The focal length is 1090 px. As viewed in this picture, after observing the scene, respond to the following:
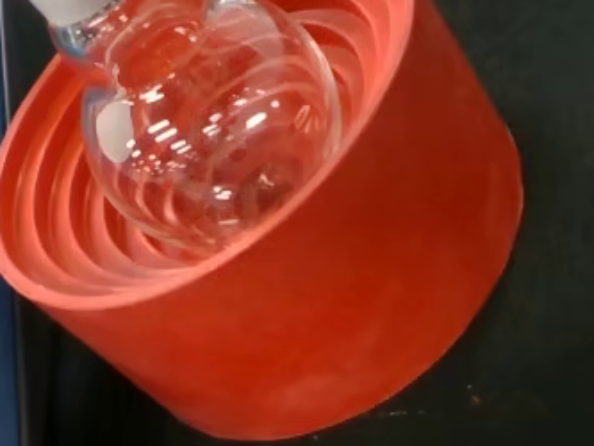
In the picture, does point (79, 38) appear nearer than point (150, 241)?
Yes

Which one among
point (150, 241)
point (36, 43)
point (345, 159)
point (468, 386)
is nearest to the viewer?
point (345, 159)

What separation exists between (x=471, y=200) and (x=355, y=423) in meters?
0.045

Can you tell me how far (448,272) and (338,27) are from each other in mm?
52

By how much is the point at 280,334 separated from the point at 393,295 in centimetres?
2.0

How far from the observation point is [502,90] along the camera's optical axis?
0.755 feet

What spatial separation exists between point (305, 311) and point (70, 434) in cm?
8.0

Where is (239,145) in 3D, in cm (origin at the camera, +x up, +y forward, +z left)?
(1.4, 19.2, 1.0)

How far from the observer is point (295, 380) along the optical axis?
18.9cm

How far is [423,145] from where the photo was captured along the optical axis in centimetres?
18.0

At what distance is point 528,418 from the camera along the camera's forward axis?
7.11 inches

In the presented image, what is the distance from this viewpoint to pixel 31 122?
22.5 cm

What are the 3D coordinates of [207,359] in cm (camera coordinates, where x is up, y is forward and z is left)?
(-2.3, 18.4, 1.5)

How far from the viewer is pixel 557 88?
0.223 meters

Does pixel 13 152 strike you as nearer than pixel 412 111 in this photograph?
No

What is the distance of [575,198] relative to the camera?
0.204m

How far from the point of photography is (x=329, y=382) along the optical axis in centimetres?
19.1
